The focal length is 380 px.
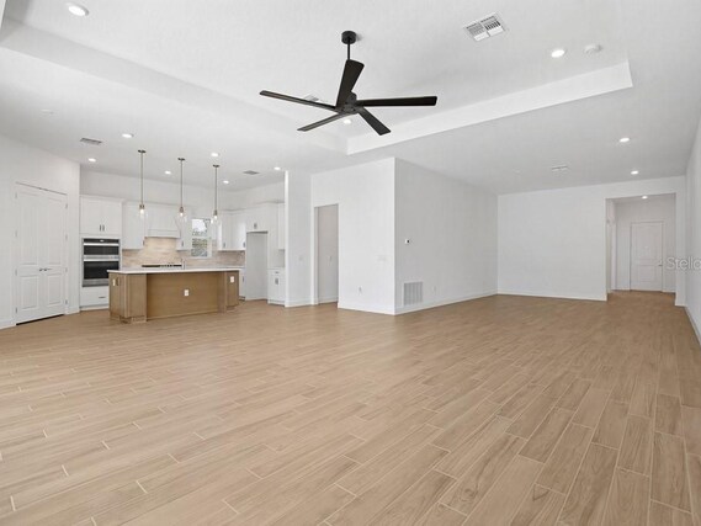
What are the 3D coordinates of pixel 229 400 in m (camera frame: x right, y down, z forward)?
(-0.93, 1.06, 2.88)

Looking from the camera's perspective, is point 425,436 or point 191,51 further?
point 191,51

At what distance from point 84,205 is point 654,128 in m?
10.5

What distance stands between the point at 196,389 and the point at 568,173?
8.65m

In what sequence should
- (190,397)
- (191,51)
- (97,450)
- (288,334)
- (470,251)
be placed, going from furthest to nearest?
(470,251), (288,334), (191,51), (190,397), (97,450)

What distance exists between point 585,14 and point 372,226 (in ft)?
15.9

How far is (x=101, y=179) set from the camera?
8.67 meters

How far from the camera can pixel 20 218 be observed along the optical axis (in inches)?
244

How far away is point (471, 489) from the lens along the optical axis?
1.78m

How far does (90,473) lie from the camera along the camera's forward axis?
1894 mm

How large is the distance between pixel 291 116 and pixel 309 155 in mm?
1399

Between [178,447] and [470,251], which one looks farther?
[470,251]

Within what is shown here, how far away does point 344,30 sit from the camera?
11.5ft

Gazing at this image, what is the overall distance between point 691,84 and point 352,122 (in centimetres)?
414

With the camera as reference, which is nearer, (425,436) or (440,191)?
(425,436)

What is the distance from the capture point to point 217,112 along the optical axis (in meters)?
4.94

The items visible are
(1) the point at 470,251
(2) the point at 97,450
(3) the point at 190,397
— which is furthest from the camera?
(1) the point at 470,251

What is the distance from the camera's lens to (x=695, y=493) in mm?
1773

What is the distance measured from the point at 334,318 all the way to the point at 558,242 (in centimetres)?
704

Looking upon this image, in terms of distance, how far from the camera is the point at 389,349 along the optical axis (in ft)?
14.8

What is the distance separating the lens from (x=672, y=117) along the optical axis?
5.08 meters

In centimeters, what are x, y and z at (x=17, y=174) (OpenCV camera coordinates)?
(-551, -147, 614)

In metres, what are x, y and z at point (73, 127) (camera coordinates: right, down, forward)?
(-4.07, -1.99, 5.46)
